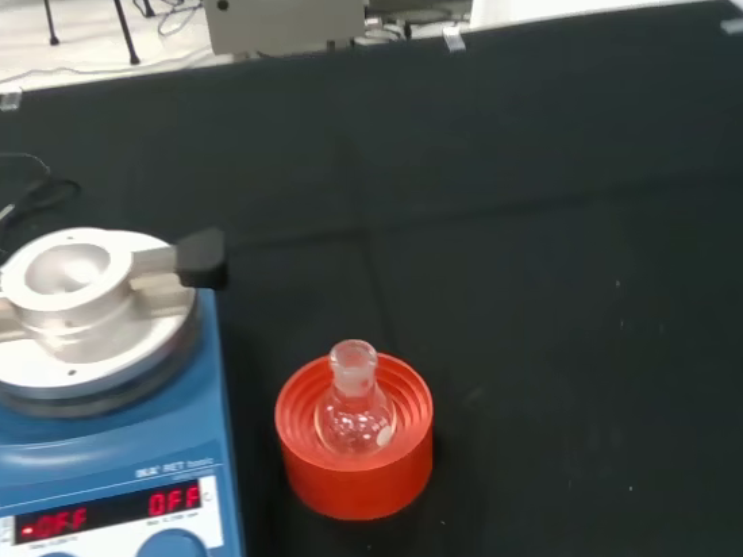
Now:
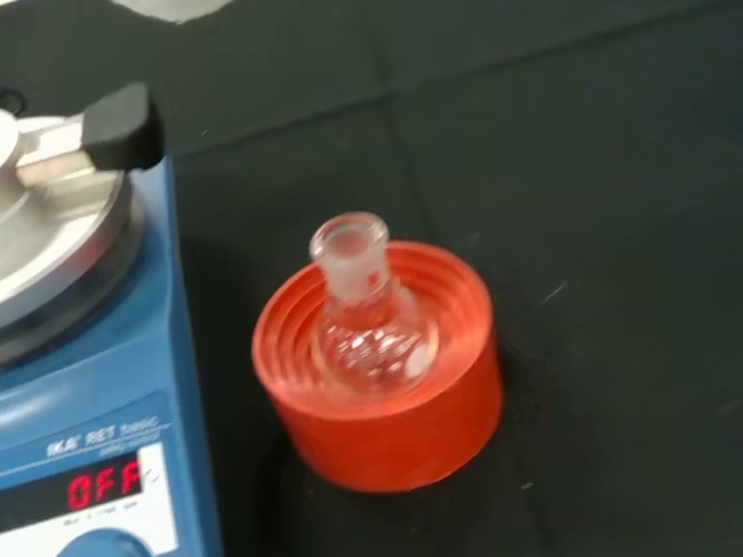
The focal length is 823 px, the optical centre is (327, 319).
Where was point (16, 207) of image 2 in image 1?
[125, 305]
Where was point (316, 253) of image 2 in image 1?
[331, 361]
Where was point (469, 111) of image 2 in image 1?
[424, 250]
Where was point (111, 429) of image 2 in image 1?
[180, 463]
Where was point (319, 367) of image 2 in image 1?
[317, 432]
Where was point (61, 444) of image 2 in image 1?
[146, 470]
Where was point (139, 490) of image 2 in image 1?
[199, 505]
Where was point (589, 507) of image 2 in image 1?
[482, 542]
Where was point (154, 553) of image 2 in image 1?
[207, 547]
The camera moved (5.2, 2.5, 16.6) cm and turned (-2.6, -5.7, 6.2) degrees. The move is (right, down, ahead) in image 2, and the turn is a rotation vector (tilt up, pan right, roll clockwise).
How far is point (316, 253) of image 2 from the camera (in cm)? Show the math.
Match in image 1: (331, 361)
Lens distortion: small
With the camera's turn undone = (331, 361) rotated by (2.6, 5.7, -6.2) degrees = (416, 319)
Disparity in x = 416 - 316 = 100 px
Pixels from centre = 416 - 327 = 89 px
Depth = (focal length * move right - pixels from centre * move ahead) / disparity = (823 * 5.2 - 89 * 16.6) / 100 = (4279.6 - 1477.4) / 100 = 2802.2 / 100 = 28.0 cm
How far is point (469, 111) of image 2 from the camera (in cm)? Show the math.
Match in image 1: (424, 250)
Lens distortion: small
With the camera's turn undone = (424, 250) rotated by (2.6, 5.7, -6.2) degrees = (499, 196)
Disparity in y = 196 - 111 = 85 px
Pixels from centre = 196 - 319 = -123 px
Depth = (focal length * move down - pixels from centre * move ahead) / disparity = (823 * 2.5 - (-123) * 16.6) / 85 = (2057.5 - (-2041.8)) / 85 = 4099.3 / 85 = 48.2 cm
